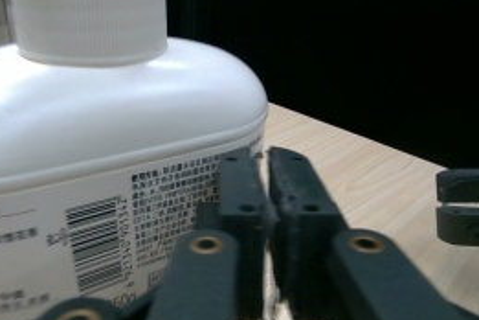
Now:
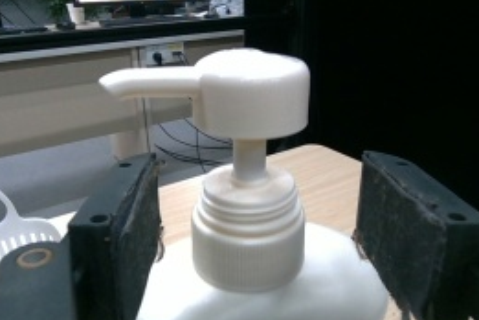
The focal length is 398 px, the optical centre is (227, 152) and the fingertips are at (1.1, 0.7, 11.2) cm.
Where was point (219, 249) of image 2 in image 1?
[45, 0]
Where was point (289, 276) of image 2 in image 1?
[144, 54]
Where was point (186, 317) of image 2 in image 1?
[2, 97]
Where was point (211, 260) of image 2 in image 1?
[37, 21]
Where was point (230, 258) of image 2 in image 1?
[61, 9]
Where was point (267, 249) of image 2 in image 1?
out of view
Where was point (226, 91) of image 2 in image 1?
out of view
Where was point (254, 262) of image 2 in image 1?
[93, 15]
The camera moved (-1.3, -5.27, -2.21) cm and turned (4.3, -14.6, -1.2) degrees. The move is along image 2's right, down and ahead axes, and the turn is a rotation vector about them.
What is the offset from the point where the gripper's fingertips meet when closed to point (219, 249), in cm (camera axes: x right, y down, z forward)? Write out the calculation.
Match in image 1: (45, 0)
Lens distortion: small
Corrected for the turn = (45, 0) rotated by (-4.3, 14.6, 1.2) degrees = (162, 41)
Parallax in y = 41 - 249 = -208 px
Pixels from centre = 41 - 152 = -111 px
Depth = (focal length × move down - pixels from centre × move ahead) / parallax = (398 × (-5.27) - (-111) × (-2.21)) / (-208) = (-2097.46 - 245.31) / (-208) = -2342.77 / (-208) = 11.3 cm
Right of the camera = (x - centre x) × depth / focal length = (219 - 227) × 11.3 / 398 = -0.2 cm
Down from the camera = (y - centre y) × depth / focal length = (249 - 152) × 11.3 / 398 = 2.8 cm
Offset = (right, down, depth) - fingertips = (-0.2, 2.8, 11.3) - (1.1, 0.7, 11.2) = (-1.3, 2.1, 0.1) cm
Between the fingers? no
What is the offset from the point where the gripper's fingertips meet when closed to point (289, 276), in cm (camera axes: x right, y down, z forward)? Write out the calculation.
Match in image 1: (144, 54)
Lens distortion: small
Corrected for the turn = (144, 54) rotated by (-4.3, 14.6, 1.2) degrees = (249, 86)
Parallax in y = 86 - 276 = -190 px
Pixels from centre = 86 - 152 = -66 px
Depth = (focal length × move down - pixels from centre × move ahead) / parallax = (398 × (-5.27) - (-66) × (-2.21)) / (-190) = (-2097.46 - 145.86) / (-190) = -2243.32 / (-190) = 11.8 cm
Right of the camera = (x - centre x) × depth / focal length = (289 - 227) × 11.8 / 398 = 1.8 cm
Down from the camera = (y - centre y) × depth / focal length = (276 - 152) × 11.8 / 398 = 3.7 cm
Offset = (right, down, depth) - fingertips = (1.8, 3.7, 11.8) - (1.1, 0.7, 11.2) = (0.7, 3.0, 0.6) cm
Between the fingers? no
